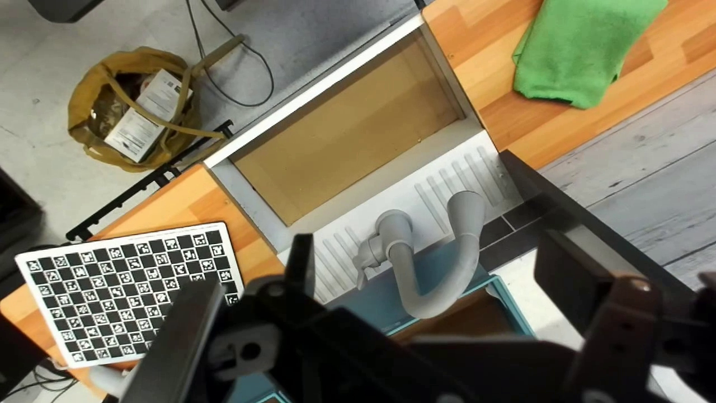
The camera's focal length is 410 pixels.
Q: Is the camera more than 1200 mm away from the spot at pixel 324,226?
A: No
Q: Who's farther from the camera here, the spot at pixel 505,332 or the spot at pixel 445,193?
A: spot at pixel 445,193
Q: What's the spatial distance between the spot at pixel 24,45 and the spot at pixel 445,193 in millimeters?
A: 1168
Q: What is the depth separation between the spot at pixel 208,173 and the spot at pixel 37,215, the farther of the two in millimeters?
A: 664
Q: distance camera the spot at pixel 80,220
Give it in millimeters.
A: 1234
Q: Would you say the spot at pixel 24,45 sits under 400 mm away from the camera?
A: No
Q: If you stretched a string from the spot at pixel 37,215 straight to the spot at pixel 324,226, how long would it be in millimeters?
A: 1098
